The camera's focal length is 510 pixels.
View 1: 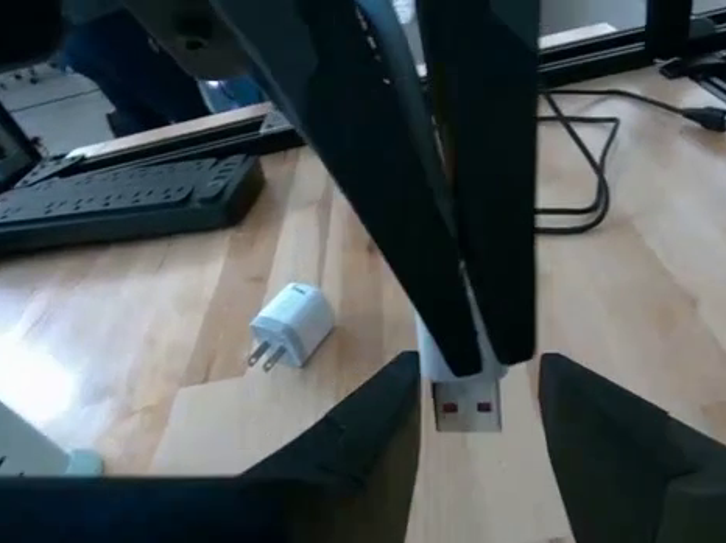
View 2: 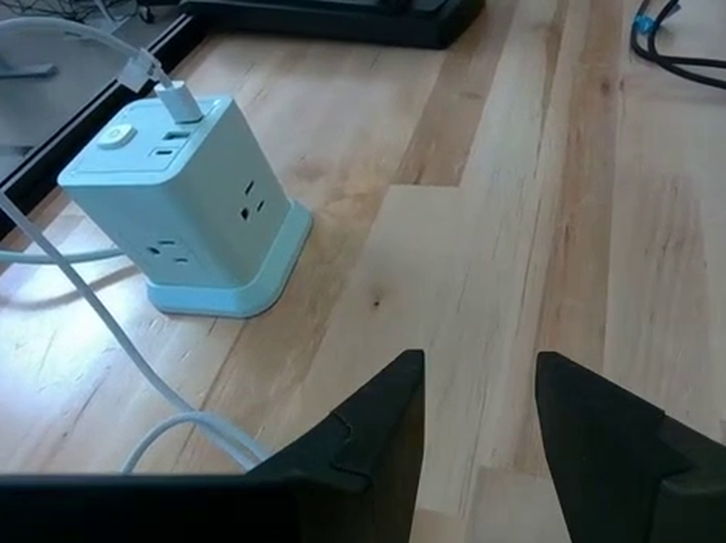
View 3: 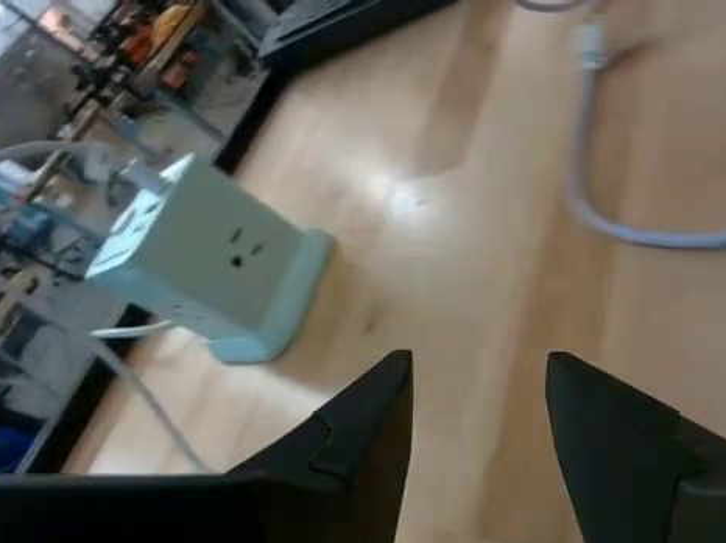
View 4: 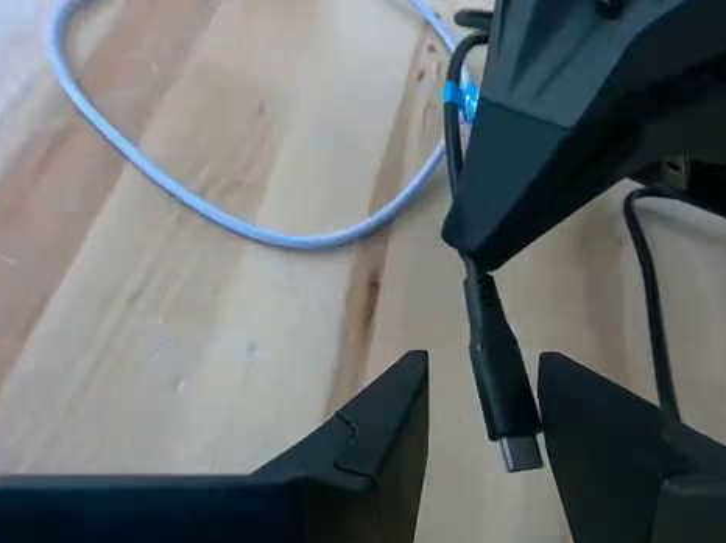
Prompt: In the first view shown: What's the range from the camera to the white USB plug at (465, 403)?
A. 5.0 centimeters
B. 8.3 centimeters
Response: B

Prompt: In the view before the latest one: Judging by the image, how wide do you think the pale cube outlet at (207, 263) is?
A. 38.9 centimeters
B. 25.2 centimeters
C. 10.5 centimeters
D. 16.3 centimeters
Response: C

